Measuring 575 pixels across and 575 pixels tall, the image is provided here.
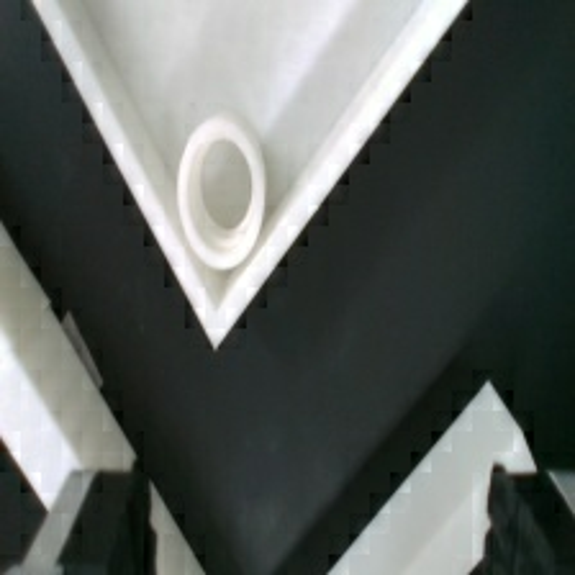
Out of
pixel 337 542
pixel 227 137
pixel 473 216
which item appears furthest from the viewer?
pixel 337 542

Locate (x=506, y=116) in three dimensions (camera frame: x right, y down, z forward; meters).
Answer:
(0.096, -0.042, 0.183)

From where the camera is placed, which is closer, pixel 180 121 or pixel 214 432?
pixel 180 121

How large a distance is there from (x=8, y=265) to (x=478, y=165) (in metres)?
0.207

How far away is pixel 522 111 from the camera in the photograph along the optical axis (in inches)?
7.18

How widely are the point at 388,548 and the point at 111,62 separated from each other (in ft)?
0.571

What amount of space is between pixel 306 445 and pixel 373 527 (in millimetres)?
40

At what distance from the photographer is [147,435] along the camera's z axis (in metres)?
0.200

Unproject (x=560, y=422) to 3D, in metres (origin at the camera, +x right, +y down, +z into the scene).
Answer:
(0.138, 0.040, 0.208)

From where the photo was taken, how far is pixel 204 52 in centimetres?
17.2

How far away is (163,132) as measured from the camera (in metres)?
0.177

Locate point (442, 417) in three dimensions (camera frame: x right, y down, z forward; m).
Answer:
(0.076, 0.038, 0.204)

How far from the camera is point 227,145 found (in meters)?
0.178

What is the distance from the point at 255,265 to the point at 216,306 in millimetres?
19

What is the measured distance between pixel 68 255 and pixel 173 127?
0.191 ft

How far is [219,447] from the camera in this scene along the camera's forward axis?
0.202 m

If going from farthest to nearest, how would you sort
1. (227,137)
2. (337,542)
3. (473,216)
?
(337,542)
(473,216)
(227,137)

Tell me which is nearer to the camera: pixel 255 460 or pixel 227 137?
pixel 227 137

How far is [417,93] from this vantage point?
179 millimetres

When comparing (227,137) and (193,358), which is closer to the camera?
(227,137)

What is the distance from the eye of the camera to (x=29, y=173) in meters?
0.176

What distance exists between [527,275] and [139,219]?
0.182 m

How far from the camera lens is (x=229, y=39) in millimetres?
172
